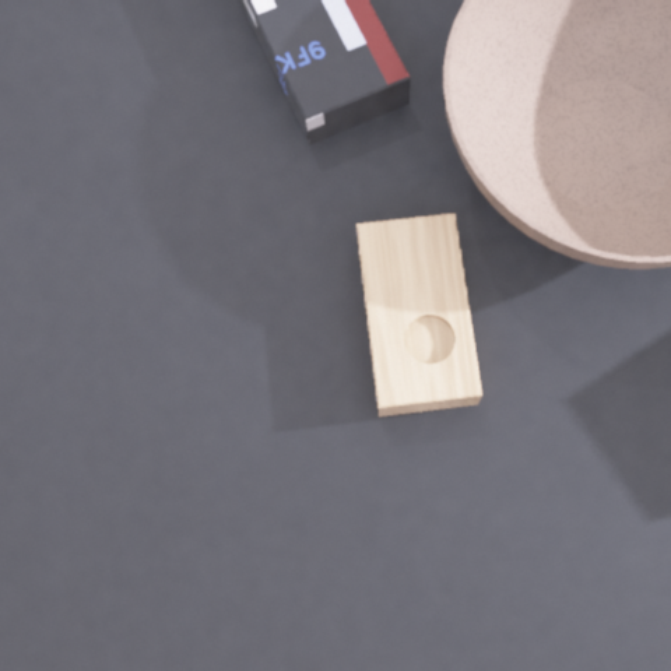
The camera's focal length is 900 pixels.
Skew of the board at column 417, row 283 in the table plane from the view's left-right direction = 84 degrees
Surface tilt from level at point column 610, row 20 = 39 degrees
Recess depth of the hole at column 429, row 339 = 0.3 cm
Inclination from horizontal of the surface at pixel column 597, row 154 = 0 degrees
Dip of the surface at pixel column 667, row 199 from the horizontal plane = 31 degrees
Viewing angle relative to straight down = 16 degrees
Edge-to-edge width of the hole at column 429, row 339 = 1.8 cm
